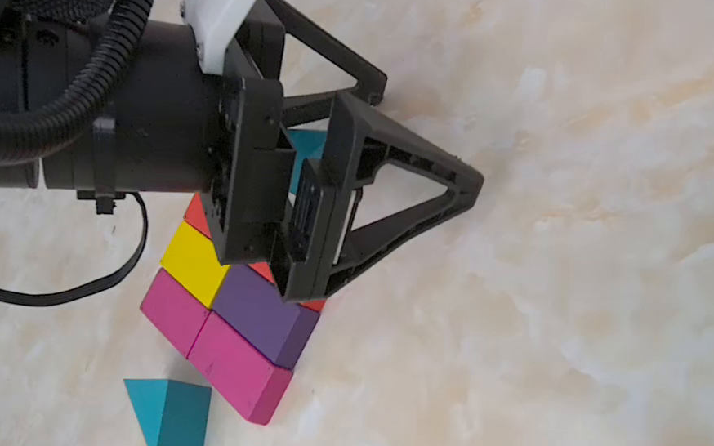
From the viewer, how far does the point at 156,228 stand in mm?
383

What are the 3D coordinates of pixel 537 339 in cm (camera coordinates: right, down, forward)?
(7.1, 4.3, 21.0)

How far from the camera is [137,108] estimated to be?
17.9 cm

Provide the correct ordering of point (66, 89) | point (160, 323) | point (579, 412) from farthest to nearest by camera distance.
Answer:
point (160, 323), point (579, 412), point (66, 89)

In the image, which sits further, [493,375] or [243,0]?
[493,375]

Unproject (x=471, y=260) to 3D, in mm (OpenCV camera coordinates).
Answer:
(50, 16, 238)

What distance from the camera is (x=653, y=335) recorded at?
0.187 meters

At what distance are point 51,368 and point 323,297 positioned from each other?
306 millimetres

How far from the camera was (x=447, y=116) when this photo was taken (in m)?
0.274

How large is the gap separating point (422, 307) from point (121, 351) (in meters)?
0.222

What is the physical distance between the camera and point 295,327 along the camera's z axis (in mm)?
264

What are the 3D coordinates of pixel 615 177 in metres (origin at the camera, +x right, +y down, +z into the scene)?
(0.102, -0.016, 0.216)

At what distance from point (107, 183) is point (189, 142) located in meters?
0.030

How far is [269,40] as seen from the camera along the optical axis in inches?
8.28

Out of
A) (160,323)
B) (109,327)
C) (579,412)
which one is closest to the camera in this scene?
(579,412)

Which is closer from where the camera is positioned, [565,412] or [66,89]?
[66,89]

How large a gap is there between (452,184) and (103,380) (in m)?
0.280

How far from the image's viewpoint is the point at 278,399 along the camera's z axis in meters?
0.269

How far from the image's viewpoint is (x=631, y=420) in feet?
0.595

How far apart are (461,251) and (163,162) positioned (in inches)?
5.01

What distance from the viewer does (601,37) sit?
242mm

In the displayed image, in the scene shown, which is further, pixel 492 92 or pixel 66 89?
pixel 492 92

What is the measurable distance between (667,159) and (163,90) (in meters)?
0.182
